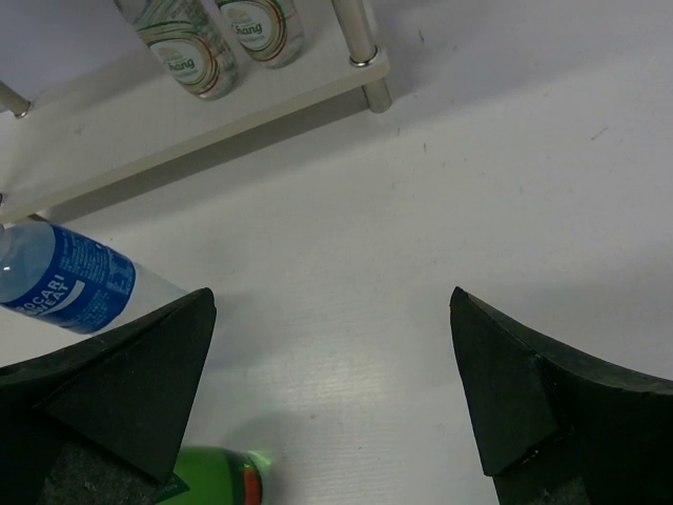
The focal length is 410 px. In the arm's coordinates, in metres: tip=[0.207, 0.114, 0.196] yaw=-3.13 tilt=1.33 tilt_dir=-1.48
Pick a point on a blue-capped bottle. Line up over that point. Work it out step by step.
Blue-capped bottle: at (64, 279)
Where the gripper would land: (421, 378)
Error right in the image ≈ -0.204 m
Error up in the image ≈ 0.049 m
Image right, in the arm's axes = (cos(yaw), sin(yaw)) = (cos(-3.13), sin(-3.13)) = (-1.000, -0.012)
Image up, in the arm's axes = (-sin(yaw), cos(yaw)) = (0.012, -1.000)
Move = error right × image right + error up × image up = -0.204 × (-1.000, -0.012) + 0.049 × (0.012, -1.000) = (0.205, -0.047) m
Goal = tip + move = (0.207, 0.114) + (0.205, -0.047) = (0.412, 0.067) m
Distance to move = √(0.205² + (-0.047)²) = 0.210 m
Lined up before moving (within 0.02 m)? 0.210 ≥ 0.02, so no
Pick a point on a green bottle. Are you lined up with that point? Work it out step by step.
Green bottle: at (211, 476)
Where the gripper would land: (421, 378)
Error right in the image ≈ -0.125 m
Error up in the image ≈ -0.066 m
Image right, in the arm's axes = (cos(yaw), sin(yaw)) = (cos(-3.13), sin(-3.13)) = (-1.000, -0.012)
Image up, in the arm's axes = (-sin(yaw), cos(yaw)) = (0.012, -1.000)
Move = error right × image right + error up × image up = -0.125 × (-1.000, -0.012) + (-0.066) × (0.012, -1.000) = (0.124, 0.068) m
Goal = tip + move = (0.207, 0.114) + (0.124, 0.068) = (0.331, 0.182) m
Distance to move = √(0.124² + 0.068²) = 0.141 m
Lined up (within 0.02 m)? 0.141 ≥ 0.02, so no
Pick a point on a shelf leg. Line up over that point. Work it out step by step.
Shelf leg: at (351, 21)
Where the gripper would land: (421, 378)
Error right in the image ≈ -0.021 m
Error up in the image ≈ 0.277 m
Image right, in the arm's axes = (cos(yaw), sin(yaw)) = (cos(-3.13), sin(-3.13)) = (-1.000, -0.012)
Image up, in the arm's axes = (-sin(yaw), cos(yaw)) = (0.012, -1.000)
Move = error right × image right + error up × image up = -0.021 × (-1.000, -0.012) + 0.277 × (0.012, -1.000) = (0.024, -0.277) m
Goal = tip + move = (0.207, 0.114) + (0.024, -0.277) = (0.231, -0.163) m
Distance to move = √(0.024² + (-0.277)²) = 0.278 m
Lined up before moving (within 0.02 m)? 0.278 ≥ 0.02, so no
